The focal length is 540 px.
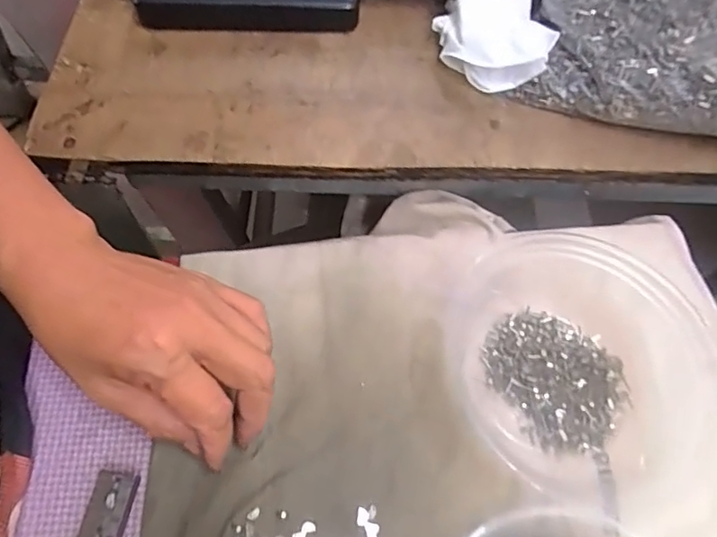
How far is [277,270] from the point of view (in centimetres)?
33.7

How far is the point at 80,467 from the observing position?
0.279 meters

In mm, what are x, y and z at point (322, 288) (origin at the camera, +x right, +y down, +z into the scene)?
(-22, 12, 328)

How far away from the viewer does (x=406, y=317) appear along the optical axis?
0.321 m

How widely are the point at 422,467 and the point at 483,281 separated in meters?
0.117

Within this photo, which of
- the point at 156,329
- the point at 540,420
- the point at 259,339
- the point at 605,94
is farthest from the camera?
the point at 605,94

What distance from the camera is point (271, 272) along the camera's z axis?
13.22 inches

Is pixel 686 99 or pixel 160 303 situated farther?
pixel 686 99

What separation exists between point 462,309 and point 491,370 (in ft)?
0.128

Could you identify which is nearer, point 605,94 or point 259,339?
point 259,339

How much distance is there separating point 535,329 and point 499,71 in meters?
0.165

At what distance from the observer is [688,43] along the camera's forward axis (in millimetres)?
311

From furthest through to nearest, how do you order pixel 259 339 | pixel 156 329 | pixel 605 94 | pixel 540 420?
pixel 605 94, pixel 540 420, pixel 259 339, pixel 156 329

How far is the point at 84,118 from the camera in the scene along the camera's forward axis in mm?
343

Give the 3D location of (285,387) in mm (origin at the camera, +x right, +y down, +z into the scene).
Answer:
(-40, 64, 298)

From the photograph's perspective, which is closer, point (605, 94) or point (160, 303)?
point (160, 303)

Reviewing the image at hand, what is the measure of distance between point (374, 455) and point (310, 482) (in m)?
0.035

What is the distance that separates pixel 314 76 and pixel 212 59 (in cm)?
7.4

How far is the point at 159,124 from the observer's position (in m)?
0.343

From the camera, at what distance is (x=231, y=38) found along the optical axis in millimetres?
380

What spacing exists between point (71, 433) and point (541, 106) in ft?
1.119

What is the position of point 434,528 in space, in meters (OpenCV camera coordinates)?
(0.037, 0.126, 0.270)

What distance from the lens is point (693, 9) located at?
1.018 feet
